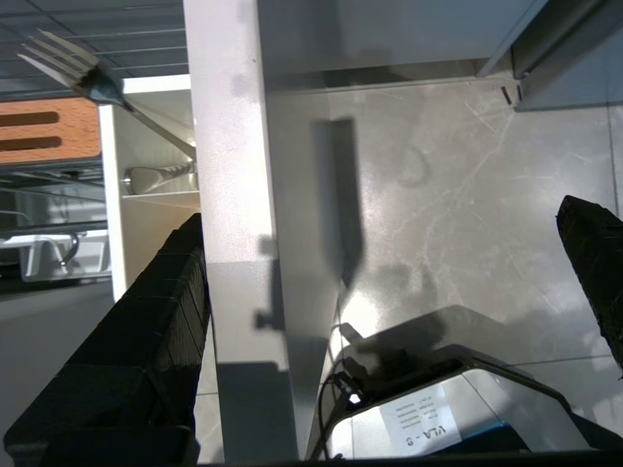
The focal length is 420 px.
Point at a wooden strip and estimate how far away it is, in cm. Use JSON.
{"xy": [17, 130], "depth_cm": 28.7}
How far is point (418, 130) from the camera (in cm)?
85.0
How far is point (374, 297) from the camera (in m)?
0.862
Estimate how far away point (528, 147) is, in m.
0.853
